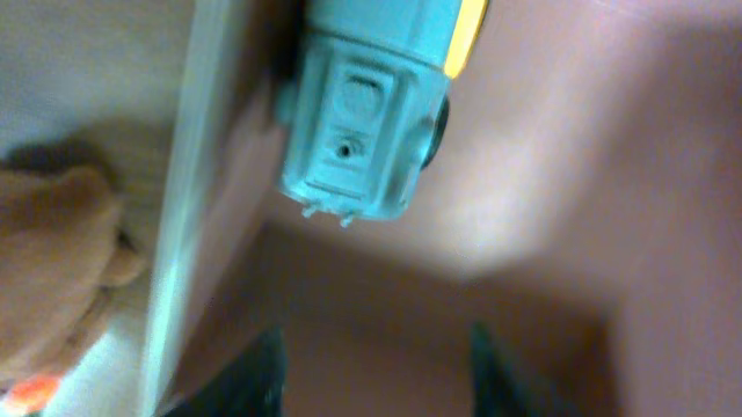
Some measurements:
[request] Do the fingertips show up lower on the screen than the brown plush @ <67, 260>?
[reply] Yes.
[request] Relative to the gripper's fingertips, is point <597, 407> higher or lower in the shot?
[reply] Point <597, 407> is lower in the shot.
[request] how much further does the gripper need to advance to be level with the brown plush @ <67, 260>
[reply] 0.071 metres along the approach axis.
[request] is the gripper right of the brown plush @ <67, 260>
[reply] Yes
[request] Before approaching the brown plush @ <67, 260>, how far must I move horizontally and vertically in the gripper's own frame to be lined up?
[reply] Move 0.137 metres to the left and 0.021 metres down.
